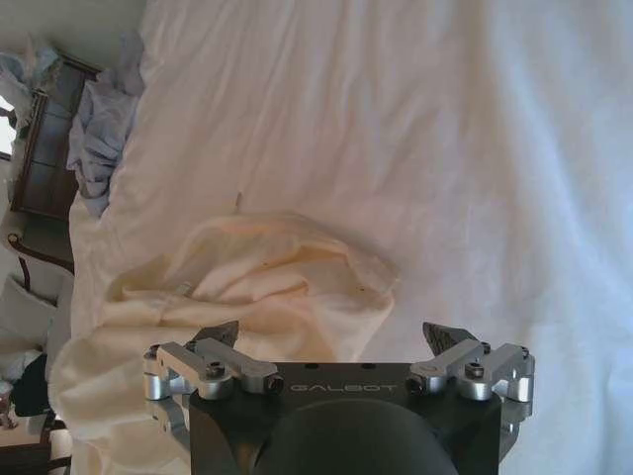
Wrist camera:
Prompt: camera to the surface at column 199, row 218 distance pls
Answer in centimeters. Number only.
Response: 52

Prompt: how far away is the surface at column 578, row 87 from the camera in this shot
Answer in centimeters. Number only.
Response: 21

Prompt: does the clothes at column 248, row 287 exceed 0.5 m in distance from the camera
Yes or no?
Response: No

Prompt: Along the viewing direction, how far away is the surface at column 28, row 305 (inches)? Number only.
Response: 131

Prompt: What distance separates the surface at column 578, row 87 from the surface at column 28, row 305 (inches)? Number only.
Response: 162

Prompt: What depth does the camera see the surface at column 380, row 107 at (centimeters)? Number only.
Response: 29

